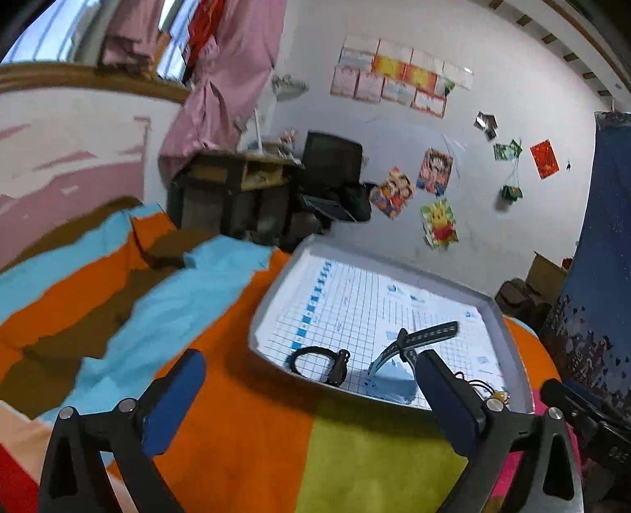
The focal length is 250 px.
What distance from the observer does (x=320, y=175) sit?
1.688 meters

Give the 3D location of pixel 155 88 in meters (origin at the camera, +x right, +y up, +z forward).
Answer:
(-0.610, 0.676, 0.675)

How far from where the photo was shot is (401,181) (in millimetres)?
1904

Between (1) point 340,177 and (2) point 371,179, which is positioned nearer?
(1) point 340,177

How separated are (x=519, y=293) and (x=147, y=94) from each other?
6.415 feet

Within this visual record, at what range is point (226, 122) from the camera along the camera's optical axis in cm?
121.9

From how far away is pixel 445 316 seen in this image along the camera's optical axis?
0.342 meters

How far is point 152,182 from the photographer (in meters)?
0.882

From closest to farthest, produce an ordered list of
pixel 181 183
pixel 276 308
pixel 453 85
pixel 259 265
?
1. pixel 276 308
2. pixel 259 265
3. pixel 181 183
4. pixel 453 85

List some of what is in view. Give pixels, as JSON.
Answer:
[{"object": "small black cord bracelet", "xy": [315, 363]}]

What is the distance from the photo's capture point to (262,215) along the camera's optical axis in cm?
215.4

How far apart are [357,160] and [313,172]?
385 millimetres

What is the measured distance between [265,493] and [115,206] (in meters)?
0.922

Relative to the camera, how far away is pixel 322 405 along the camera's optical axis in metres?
0.208

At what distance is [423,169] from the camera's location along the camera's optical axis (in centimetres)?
183.7

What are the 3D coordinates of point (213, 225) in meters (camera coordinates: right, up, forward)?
(-0.449, 0.146, 1.058)

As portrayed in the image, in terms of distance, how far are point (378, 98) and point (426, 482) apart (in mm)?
2212

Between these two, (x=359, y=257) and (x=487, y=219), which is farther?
(x=487, y=219)
